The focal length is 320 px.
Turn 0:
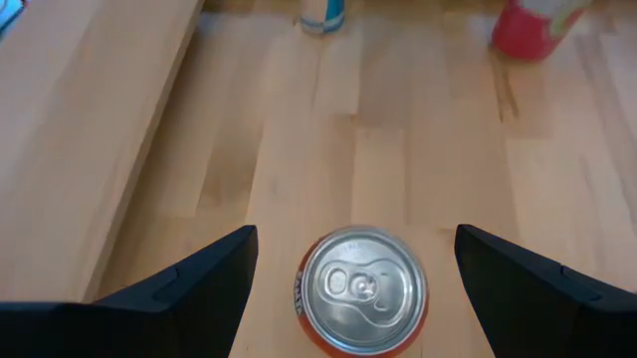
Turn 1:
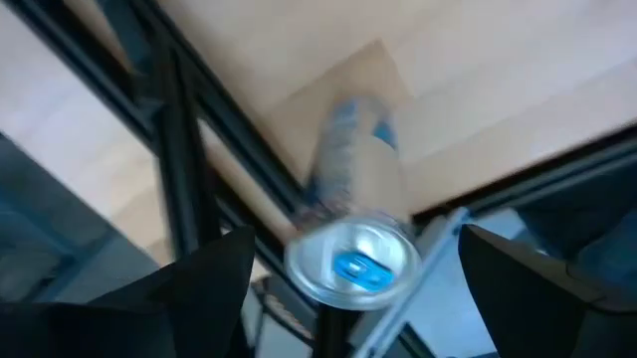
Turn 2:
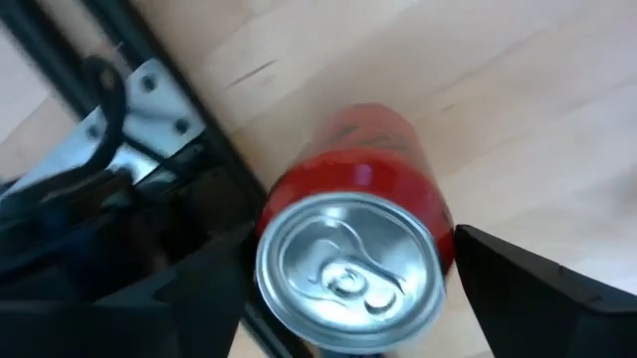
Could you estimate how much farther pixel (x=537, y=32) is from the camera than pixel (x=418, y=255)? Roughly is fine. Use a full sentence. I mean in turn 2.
Pixel (x=537, y=32) is more remote from the camera than pixel (x=418, y=255) by 3 in.
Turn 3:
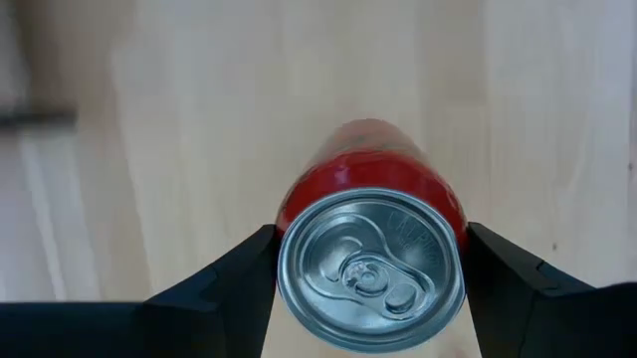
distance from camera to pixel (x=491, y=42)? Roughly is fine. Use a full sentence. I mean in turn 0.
From where the picture was taken, pixel (x=491, y=42) is about 14 in away.
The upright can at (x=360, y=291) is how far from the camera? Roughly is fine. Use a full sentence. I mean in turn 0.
The camera sees the upright can at (x=360, y=291) at a depth of 5 in.
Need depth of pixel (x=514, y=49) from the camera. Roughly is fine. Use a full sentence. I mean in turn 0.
Pixel (x=514, y=49) sits 13 in from the camera.
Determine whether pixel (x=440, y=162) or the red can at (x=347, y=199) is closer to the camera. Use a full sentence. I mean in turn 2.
Of pixel (x=440, y=162) and the red can at (x=347, y=199), the one in front from the camera's view is the red can at (x=347, y=199).
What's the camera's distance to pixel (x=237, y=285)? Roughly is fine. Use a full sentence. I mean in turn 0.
Pixel (x=237, y=285) appears at a camera distance of 3 in.
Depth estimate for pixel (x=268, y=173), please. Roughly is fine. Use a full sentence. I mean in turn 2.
From the lens, pixel (x=268, y=173) is about 9 in away.
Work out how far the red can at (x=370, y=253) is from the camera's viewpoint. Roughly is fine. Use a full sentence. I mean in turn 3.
The image puts the red can at (x=370, y=253) at a depth of 4 in.
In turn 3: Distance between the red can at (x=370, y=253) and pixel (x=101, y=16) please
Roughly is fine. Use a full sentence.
Between the red can at (x=370, y=253) and pixel (x=101, y=16), the distance is 11 in.
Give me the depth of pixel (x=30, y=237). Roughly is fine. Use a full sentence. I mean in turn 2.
As far as I can tell, pixel (x=30, y=237) is 3 in from the camera.
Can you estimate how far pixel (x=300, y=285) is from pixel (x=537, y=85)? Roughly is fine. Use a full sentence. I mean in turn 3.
The vector from pixel (x=537, y=85) to pixel (x=300, y=285) has a length of 9 in.
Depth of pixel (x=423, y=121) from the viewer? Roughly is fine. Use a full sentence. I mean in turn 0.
As far as I can tell, pixel (x=423, y=121) is 13 in from the camera.
